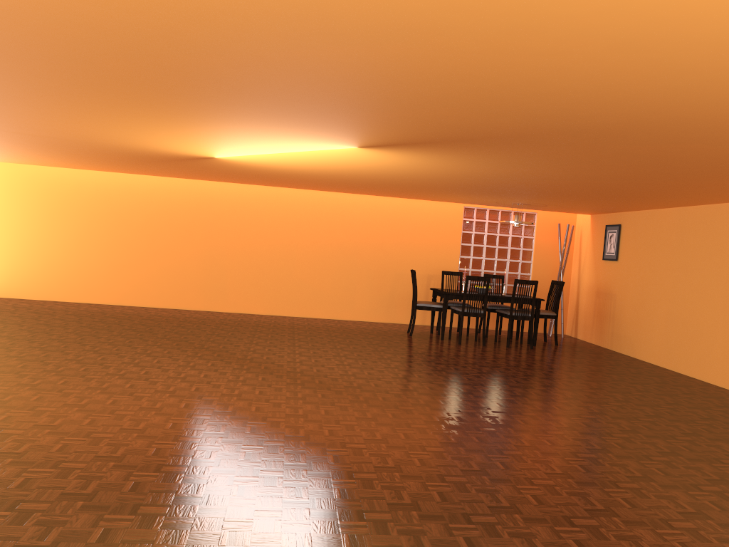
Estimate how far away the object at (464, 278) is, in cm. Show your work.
Endpoints: (465, 268), (462, 291)
True size ~ 28.4 cm
Size in pixels = sqrt((465 - 462)**2 + (291 - 268)**2) = 23 px
Focal length ~ 630 px
Distance from the camera = focal length * true size / size in pixels = 630 * 28.4 / 23 = 777.9 cm
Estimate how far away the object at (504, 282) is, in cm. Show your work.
Endpoints: (505, 272), (504, 292)
True size ~ 25.4 cm
Size in pixels = sqrt((505 - 504)**2 + (292 - 272)**2) = 20 px
Distance from the camera = focal length * true size / size in pixels = 630 * 25.4 / 20 = 800.1 cm
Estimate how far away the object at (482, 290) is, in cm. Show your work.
Endpoints: (471, 290), (496, 291)
True size ~ 31.3 cm
Size in pixels = sqrt((496 - 471)**2 + (291 - 290)**2) = 25 px
Distance from the camera = focal length * true size / size in pixels = 630 * 31.3 / 25 = 788.8 cm
